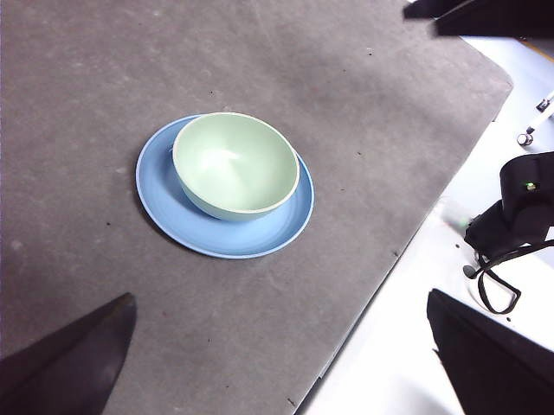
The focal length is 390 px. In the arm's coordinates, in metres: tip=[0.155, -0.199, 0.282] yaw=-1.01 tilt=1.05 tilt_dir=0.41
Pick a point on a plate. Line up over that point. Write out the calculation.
Plate: at (286, 228)
Going straight down, the gripper lands: below the image
Gap right in the image ≈ 0.064 m
Gap up in the image ≈ 0.207 m
Image right, in the arm's axes = (cos(yaw), sin(yaw)) = (cos(-1.01), sin(-1.01)) = (0.532, -0.847)
Image up, in the arm's axes = (-sin(yaw), cos(yaw)) = (0.847, 0.532)
Move = gap right × image right + gap up × image up = 0.064 × (0.532, -0.847) + 0.207 × (0.847, 0.532) = (0.209, 0.056) m
Goal = tip + move = (0.155, -0.199) + (0.209, 0.056) = (0.364, -0.143) m
Length of the move = √(0.209² + 0.056²) = 0.216 m
Already lined up (within 0.02 m)? 0.216 ≥ 0.02, so no
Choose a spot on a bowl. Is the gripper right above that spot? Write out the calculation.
Bowl: at (235, 164)
Going straight down, the gripper lands: below the image
Gap right in the image ≈ -0.002 m
Gap up in the image ≈ 0.283 m
Image right, in the arm's axes = (cos(yaw), sin(yaw)) = (cos(-1.01), sin(-1.01)) = (0.532, -0.847)
Image up, in the arm's axes = (-sin(yaw), cos(yaw)) = (0.847, 0.532)
Move = gap right × image right + gap up × image up = -0.002 × (0.532, -0.847) + 0.283 × (0.847, 0.532) = (0.239, 0.152) m
Goal = tip + move = (0.155, -0.199) + (0.239, 0.152) = (0.394, -0.047) m
Length of the move = √(0.239² + 0.152²) = 0.283 m
Lined up (within 0.02 m)? 0.283 ≥ 0.02, so no
